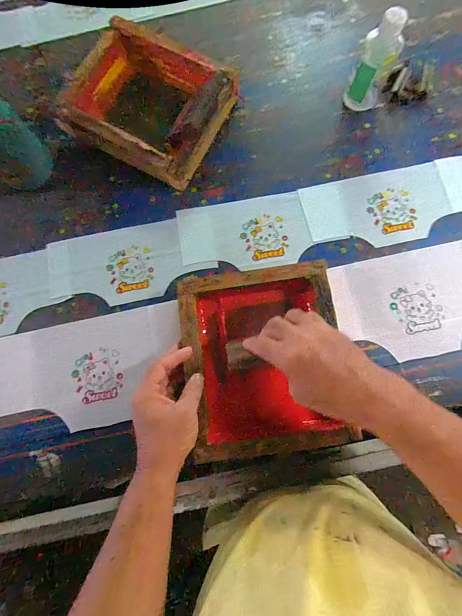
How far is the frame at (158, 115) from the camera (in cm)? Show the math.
Endpoints: (78, 66), (216, 138)
Real size ≈ 28.7 cm
Size in pixels = √((216 - 78)² + (138 - 66)²) = 156 px
Focal length ≈ 270 px
Depth = focal length × real size / size in pixels = 270 × 28.7 / 156 = 49.7 cm
